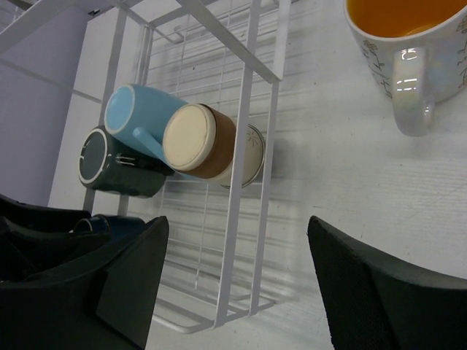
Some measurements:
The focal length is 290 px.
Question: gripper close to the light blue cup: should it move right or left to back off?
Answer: right

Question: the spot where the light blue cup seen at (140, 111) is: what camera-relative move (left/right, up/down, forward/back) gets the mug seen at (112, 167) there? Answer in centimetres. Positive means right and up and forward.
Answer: 4.8, 5.5, -4.5

